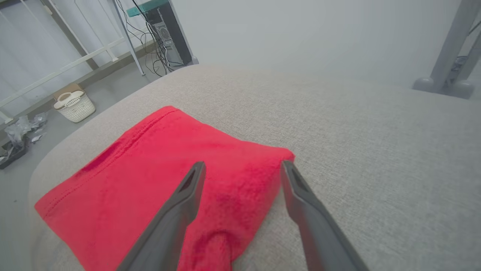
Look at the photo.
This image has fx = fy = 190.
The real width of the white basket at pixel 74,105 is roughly 176 millimeters.
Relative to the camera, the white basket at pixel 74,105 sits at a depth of 1091 millimeters.
